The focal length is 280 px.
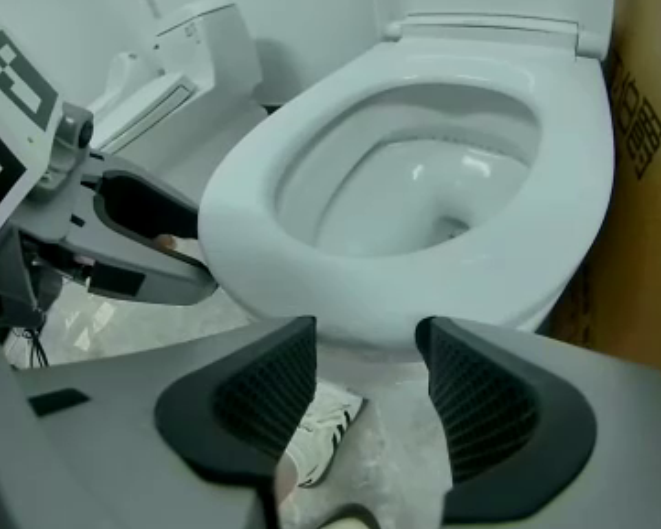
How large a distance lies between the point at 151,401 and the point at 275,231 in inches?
4.75

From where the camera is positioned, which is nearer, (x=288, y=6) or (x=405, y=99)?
(x=405, y=99)

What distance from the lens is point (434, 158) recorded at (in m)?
0.43

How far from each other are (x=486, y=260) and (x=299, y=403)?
107 millimetres

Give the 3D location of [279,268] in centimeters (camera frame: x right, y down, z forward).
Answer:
(-2.8, 0.2, 15.6)

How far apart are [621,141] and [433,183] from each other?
306 mm

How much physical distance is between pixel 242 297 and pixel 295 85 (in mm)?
1136

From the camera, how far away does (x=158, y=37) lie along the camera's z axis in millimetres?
749

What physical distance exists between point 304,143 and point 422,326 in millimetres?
223

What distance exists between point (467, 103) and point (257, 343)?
14.96 inches

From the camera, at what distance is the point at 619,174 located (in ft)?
0.74

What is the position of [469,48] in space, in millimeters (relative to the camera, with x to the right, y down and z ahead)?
(203, -310, 289)

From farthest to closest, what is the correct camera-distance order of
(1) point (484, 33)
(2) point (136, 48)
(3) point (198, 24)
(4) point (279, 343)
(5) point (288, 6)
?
(2) point (136, 48) > (5) point (288, 6) > (3) point (198, 24) > (1) point (484, 33) > (4) point (279, 343)

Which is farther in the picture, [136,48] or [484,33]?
[136,48]

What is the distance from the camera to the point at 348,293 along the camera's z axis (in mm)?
140

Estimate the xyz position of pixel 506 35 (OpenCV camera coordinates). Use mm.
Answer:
(257, -325, 260)

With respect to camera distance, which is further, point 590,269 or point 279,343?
point 590,269

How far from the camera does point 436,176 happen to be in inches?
17.49

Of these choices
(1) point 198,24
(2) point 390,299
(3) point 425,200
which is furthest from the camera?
(1) point 198,24

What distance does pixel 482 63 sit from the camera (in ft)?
0.86

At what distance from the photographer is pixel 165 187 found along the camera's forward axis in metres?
0.20

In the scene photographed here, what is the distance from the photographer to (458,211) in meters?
0.46

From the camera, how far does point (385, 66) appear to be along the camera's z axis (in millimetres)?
327
